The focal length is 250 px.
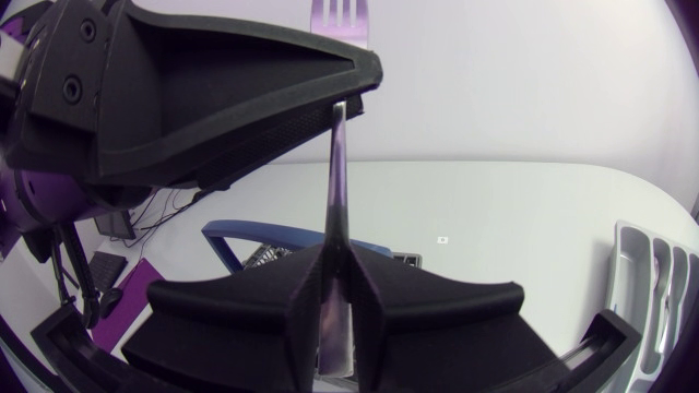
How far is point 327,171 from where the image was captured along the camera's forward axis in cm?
72.5

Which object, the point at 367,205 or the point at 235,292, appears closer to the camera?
the point at 235,292

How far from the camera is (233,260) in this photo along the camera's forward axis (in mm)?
277

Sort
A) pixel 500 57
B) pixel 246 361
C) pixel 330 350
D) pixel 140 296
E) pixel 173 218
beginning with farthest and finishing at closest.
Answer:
pixel 173 218, pixel 140 296, pixel 500 57, pixel 330 350, pixel 246 361

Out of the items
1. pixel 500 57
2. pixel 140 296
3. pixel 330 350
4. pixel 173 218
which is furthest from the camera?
pixel 173 218

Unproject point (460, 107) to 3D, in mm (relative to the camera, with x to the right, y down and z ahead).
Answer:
(282, -179, 512)

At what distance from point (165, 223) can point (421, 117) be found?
961mm

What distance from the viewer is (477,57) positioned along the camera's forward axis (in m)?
0.424

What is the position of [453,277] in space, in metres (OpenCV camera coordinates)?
(0.171, 0.141, 0.326)

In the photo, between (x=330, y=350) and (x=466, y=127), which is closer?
(x=330, y=350)

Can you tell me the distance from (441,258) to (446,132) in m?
0.333

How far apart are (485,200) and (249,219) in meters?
0.571

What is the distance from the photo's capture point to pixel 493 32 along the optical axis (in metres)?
0.373

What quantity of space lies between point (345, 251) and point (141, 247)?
3.209 ft

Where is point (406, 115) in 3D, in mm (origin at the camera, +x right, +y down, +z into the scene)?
(167, -171, 585)

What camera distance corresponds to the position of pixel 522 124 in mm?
454

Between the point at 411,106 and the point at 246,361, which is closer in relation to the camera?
the point at 246,361

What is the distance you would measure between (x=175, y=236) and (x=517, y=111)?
1033 mm

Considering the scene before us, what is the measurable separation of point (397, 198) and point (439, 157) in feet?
0.617

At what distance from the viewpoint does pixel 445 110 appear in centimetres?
53.4

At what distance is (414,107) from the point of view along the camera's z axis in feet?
1.853

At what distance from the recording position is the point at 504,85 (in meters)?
0.429

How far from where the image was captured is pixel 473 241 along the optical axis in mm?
365
